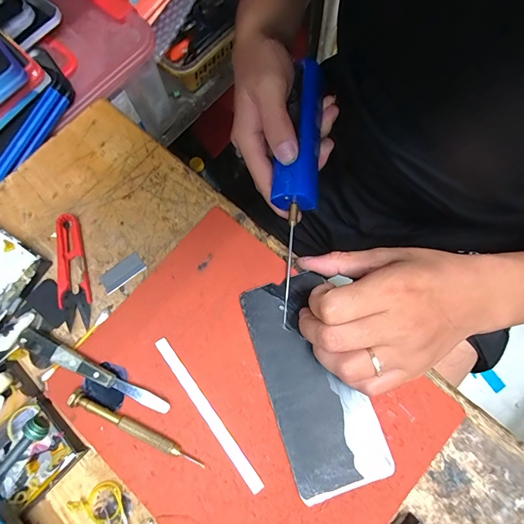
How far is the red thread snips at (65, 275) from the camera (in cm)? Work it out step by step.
Edge pixels: (65, 213), (70, 331)
Actual size across the line of sight ≈ 10.1 cm
Size in the image = √((70 − 65)² + (331 − 213)²) = 118 px
Focal length ≈ 350 px
Depth = focal length × actual size / size in the image = 350 × 10.1 / 118 = 30.0 cm
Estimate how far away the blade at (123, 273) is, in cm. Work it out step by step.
Edge pixels: (103, 287), (141, 259)
Actual size across the line of sight ≈ 4.1 cm
Size in the image = √((141 − 103)² + (287 − 259)²) = 47 px
Depth = focal length × actual size / size in the image = 350 × 4.1 / 47 = 30.5 cm
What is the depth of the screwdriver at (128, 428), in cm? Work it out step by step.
Edge pixels: (68, 397), (203, 463)
Actual size across the line of sight ≈ 11.1 cm
Size in the image = √((203 − 68)² + (463 − 397)²) = 150 px
Depth = focal length × actual size / size in the image = 350 × 11.1 / 150 = 25.9 cm
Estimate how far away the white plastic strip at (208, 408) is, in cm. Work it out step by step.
Edge pixels: (159, 339), (259, 491)
Actual size across the line of sight ≈ 13.8 cm
Size in the image = √((259 − 159)² + (491 − 339)²) = 182 px
Depth = focal length × actual size / size in the image = 350 × 13.8 / 182 = 26.5 cm
